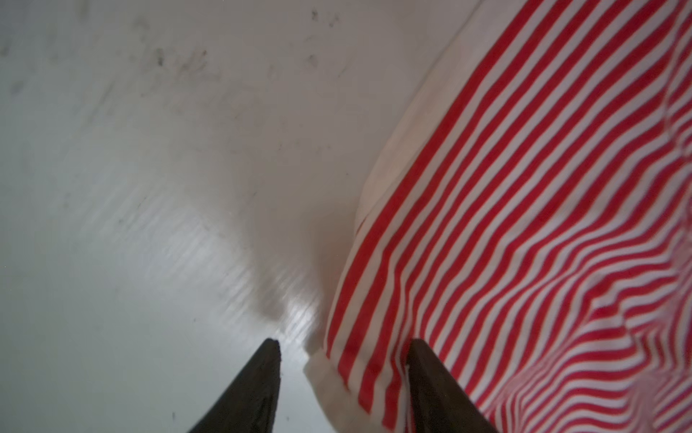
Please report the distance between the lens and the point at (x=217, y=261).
3.9 inches
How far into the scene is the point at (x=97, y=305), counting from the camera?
3.8 inches
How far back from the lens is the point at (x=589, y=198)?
4.3 inches
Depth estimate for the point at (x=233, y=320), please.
4.2 inches
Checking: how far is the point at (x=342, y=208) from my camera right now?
4.0 inches
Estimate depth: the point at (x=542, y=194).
4.2 inches
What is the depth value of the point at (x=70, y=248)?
3.6 inches
